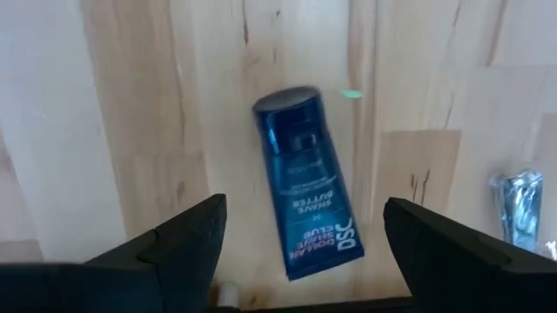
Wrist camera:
Would the blue tube go between two walls 21 mm apart?
no
Between the blue tube and the silvery packet, which is further from where the shot was taken?
the silvery packet
